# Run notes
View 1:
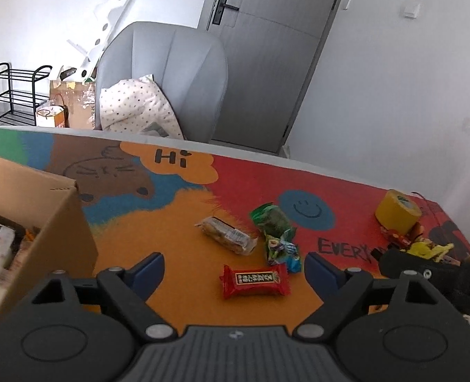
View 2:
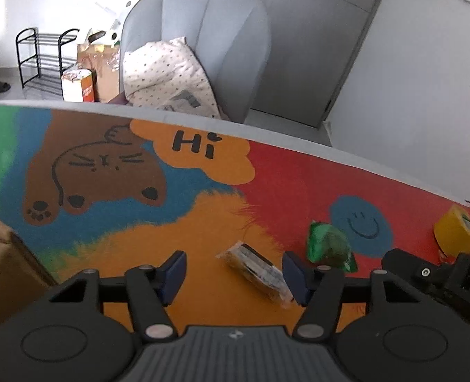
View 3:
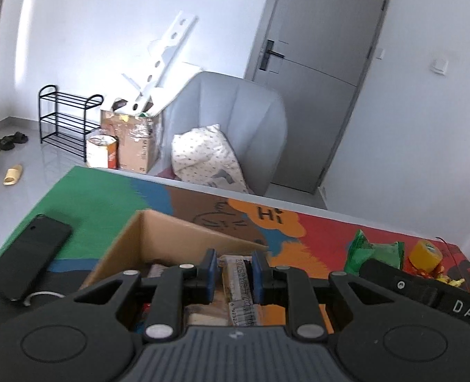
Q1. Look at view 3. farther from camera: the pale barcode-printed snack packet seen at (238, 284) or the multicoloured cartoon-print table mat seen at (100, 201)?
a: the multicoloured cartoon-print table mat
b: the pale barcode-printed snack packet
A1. a

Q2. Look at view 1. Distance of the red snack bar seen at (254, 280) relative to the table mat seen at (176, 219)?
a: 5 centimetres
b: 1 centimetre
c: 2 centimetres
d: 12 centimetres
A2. d

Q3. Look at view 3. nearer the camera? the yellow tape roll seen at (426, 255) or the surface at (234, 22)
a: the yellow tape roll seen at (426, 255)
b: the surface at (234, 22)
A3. a

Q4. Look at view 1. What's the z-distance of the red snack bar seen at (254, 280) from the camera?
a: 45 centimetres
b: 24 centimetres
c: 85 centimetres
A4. b

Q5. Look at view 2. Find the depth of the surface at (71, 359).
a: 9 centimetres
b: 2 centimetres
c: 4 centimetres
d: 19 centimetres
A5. c

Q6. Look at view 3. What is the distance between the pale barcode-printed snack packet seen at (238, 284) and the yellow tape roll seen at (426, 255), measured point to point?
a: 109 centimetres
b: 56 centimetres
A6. b

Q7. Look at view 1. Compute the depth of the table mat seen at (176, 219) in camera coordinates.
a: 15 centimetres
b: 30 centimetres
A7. b

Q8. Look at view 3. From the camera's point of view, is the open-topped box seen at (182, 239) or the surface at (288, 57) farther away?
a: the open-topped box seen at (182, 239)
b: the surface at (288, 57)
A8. b

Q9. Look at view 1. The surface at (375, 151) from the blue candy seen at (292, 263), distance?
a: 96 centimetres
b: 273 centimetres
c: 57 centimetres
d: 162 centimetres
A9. a

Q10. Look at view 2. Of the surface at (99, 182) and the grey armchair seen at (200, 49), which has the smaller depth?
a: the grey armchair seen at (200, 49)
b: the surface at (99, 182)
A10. b

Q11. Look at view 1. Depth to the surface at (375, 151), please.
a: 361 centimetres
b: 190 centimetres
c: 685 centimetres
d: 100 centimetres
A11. d

